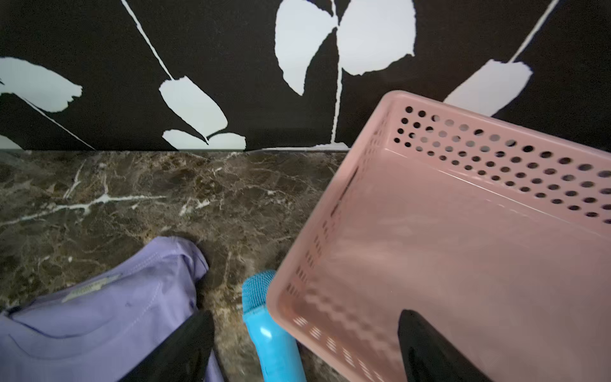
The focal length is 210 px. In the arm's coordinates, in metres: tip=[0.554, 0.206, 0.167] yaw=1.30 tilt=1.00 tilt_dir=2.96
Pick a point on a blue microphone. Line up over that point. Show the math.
Blue microphone: pixel (274, 343)
Spot straight below the gripper: (321, 326)
Error right in the picture ≈ -0.038 m
Error up in the picture ≈ -0.013 m
Picture right, in the arm's axes = (cos(yaw), sin(yaw)) = (cos(1.30), sin(1.30)) = (0.267, 0.964)
Picture up, in the arm's axes = (-sin(yaw), cos(yaw)) = (-0.964, 0.267)
Move = error right * picture right + error up * picture up = -0.038 * (0.267, 0.964) + (-0.013) * (-0.964, 0.267) = (0.002, -0.040) m
New position = tip + move = (0.554, 0.206) + (0.002, -0.040) = (0.556, 0.166) m
Distance to move = sqrt(0.002^2 + (-0.040)^2) = 0.040 m
Lined up to begin with (within 0.02 m)? 0.040 >= 0.02, so no
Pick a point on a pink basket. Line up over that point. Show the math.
Pink basket: pixel (459, 223)
Spot straight below the gripper: (321, 326)
Error right in the picture ≈ 0.162 m
Error up in the picture ≈ 0.097 m
Picture right, in the arm's axes = (cos(yaw), sin(yaw)) = (cos(1.30), sin(1.30)) = (0.267, 0.964)
Picture up, in the arm's axes = (-sin(yaw), cos(yaw)) = (-0.964, 0.267)
Move = error right * picture right + error up * picture up = 0.162 * (0.267, 0.964) + 0.097 * (-0.964, 0.267) = (-0.050, 0.182) m
New position = tip + move = (0.554, 0.206) + (-0.050, 0.182) = (0.504, 0.388) m
Distance to move = sqrt((-0.050)^2 + 0.182^2) = 0.189 m
Lined up to begin with (within 0.02 m)? 0.189 >= 0.02, so no
